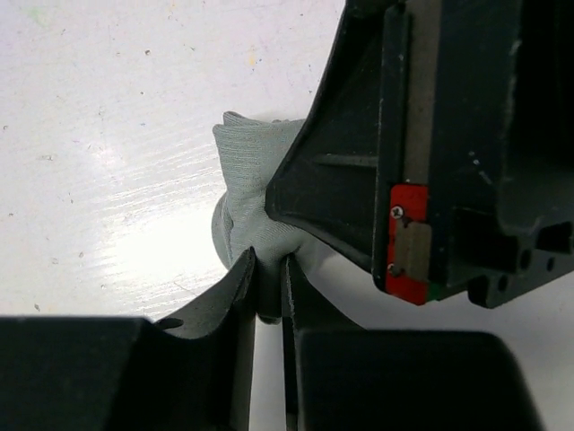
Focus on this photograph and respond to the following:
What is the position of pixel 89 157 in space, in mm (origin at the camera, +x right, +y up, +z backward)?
(-103, 32, -182)

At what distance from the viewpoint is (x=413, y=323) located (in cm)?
15.6

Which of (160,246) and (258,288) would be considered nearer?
(258,288)

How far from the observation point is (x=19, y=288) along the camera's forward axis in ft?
0.581

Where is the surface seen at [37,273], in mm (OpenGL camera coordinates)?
(-127, -28, -177)

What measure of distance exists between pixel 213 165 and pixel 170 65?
0.061m

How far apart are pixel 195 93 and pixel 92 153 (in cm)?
6.3

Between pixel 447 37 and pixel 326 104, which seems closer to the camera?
pixel 447 37

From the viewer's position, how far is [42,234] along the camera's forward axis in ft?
0.589

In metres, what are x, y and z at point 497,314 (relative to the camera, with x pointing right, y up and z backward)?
(0.093, -0.042, -0.152)

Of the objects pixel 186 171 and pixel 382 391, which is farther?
pixel 186 171

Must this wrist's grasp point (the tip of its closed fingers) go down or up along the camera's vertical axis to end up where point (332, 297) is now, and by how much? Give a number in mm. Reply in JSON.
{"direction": "down", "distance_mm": 19}

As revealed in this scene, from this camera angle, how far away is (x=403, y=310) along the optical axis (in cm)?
15.7

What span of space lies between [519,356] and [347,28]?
0.151 metres

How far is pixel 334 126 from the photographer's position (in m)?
0.104

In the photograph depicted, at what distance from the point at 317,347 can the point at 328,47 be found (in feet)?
0.568

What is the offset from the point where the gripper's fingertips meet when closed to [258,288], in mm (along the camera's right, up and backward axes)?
(-5, -10, 11)

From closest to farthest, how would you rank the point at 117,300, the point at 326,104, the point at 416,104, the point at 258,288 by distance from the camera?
the point at 416,104, the point at 326,104, the point at 258,288, the point at 117,300

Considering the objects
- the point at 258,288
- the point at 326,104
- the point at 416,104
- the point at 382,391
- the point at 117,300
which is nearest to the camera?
the point at 382,391

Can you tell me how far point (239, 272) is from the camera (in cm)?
11.5

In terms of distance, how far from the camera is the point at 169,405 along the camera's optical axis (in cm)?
4.8

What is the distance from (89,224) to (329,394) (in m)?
0.181

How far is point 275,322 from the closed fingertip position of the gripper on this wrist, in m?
0.026

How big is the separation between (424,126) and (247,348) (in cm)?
8.1

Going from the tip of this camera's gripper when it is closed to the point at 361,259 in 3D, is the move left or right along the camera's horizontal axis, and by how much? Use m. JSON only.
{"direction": "right", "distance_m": 0.024}

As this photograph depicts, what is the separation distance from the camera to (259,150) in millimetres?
146

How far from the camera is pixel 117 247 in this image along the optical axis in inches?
6.87
